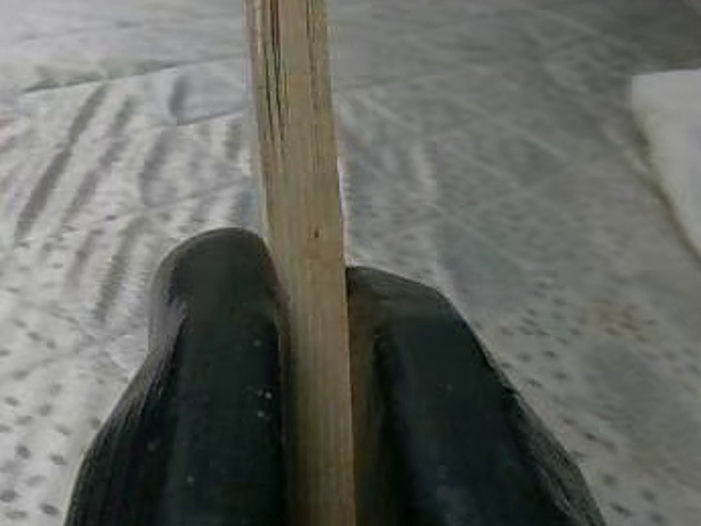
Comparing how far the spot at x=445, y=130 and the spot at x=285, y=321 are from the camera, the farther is the spot at x=445, y=130.
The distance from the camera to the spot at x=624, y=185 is 29.4 inches.
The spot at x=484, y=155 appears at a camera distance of 29.0 inches.
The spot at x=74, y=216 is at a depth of 20.9 inches.
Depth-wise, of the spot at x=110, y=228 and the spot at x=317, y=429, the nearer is the spot at x=317, y=429.
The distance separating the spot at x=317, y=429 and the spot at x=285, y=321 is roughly 0.4 inches.
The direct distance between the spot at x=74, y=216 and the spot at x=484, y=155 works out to 14.5 inches.
